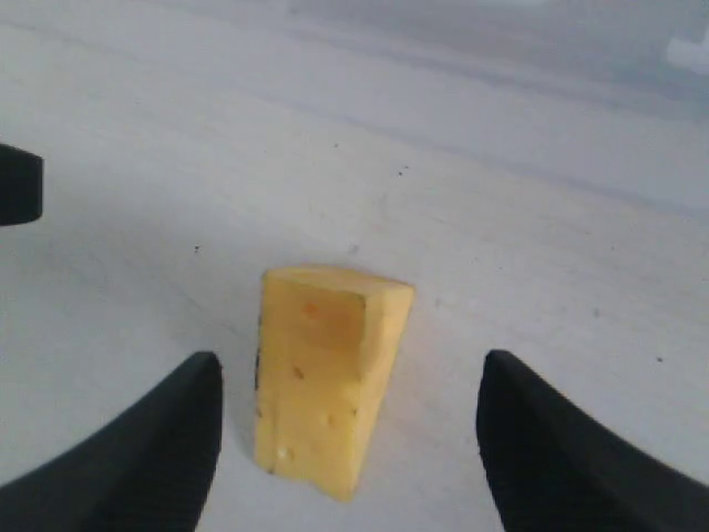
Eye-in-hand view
For the fingertips to be even with the yellow sponge located at column 327, row 377, the arm must advance 28 millimetres.
Seen from the wrist camera, the yellow sponge located at column 327, row 377 is offset from the fingertips by 6 millimetres left.
